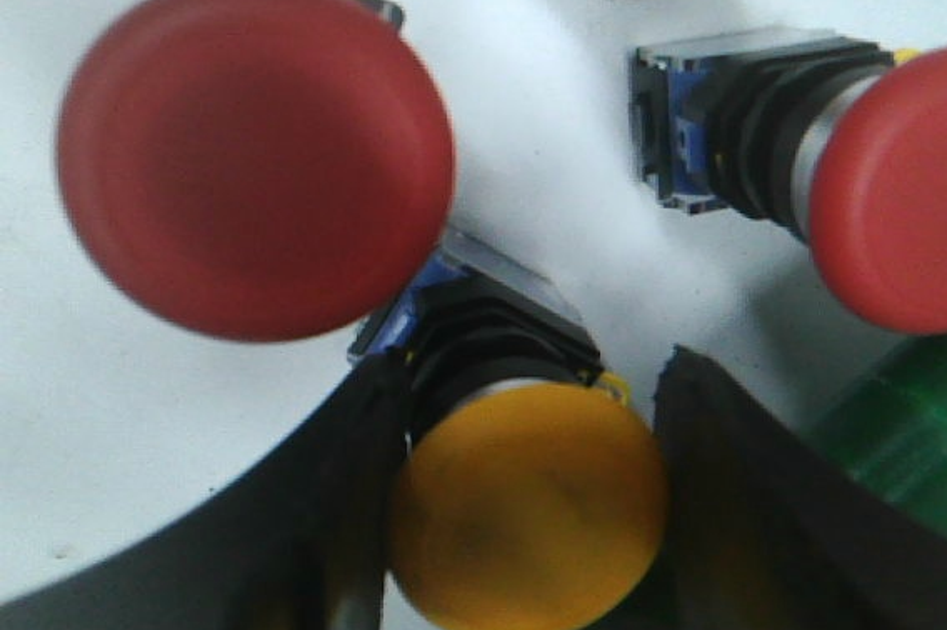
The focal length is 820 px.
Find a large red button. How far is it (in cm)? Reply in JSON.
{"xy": [257, 137], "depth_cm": 8.0}
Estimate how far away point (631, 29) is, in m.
0.17
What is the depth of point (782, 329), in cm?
19.8
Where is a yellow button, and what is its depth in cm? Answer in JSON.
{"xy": [527, 510], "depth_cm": 10.5}
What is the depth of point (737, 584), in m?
0.09
